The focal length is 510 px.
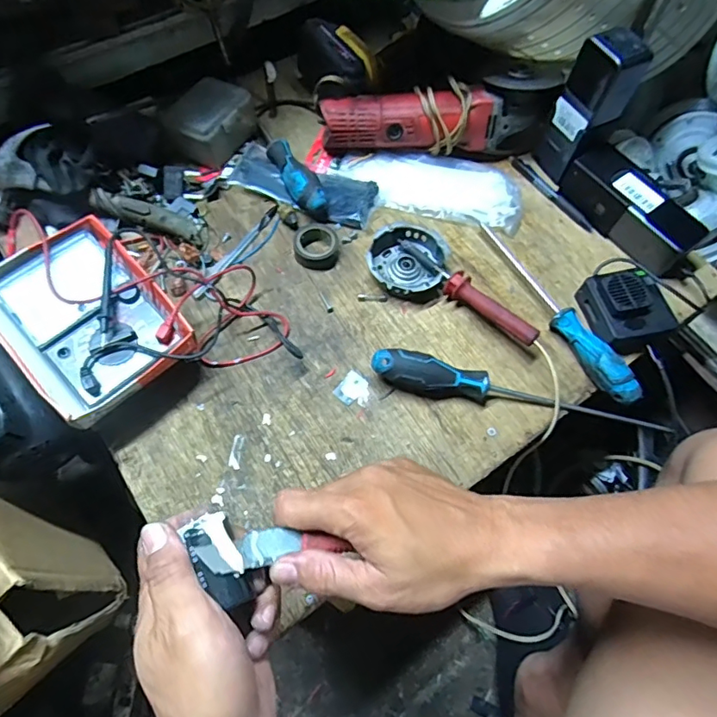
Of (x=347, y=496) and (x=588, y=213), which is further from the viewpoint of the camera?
(x=588, y=213)

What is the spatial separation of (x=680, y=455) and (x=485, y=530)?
0.783 feet

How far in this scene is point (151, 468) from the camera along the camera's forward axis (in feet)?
1.54

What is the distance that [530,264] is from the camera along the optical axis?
0.58m

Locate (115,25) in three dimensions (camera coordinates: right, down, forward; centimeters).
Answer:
(-27.9, -38.2, 58.6)

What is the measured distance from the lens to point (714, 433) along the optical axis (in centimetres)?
41.0

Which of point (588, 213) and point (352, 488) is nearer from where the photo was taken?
point (352, 488)

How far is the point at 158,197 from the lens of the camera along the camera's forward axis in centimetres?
58.5

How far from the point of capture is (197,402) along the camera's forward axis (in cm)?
50.1

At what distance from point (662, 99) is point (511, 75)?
0.36 meters

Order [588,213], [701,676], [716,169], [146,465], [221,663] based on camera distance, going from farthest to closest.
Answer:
[716,169]
[588,213]
[146,465]
[701,676]
[221,663]

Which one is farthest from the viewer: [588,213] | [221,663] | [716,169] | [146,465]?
[716,169]

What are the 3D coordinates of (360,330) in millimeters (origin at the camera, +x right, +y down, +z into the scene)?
(2, -30, 542)

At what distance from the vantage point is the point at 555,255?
590mm

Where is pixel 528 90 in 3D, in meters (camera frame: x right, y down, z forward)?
(0.192, -0.301, 0.576)

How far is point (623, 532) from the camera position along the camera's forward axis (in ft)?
0.95

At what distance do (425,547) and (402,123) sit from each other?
494 mm

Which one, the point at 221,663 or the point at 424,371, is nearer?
the point at 221,663

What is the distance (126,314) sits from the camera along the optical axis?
18.38 inches

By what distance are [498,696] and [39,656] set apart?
561mm

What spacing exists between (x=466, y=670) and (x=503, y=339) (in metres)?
0.47

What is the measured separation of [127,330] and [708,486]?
45.3 centimetres

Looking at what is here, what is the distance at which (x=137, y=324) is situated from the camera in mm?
465
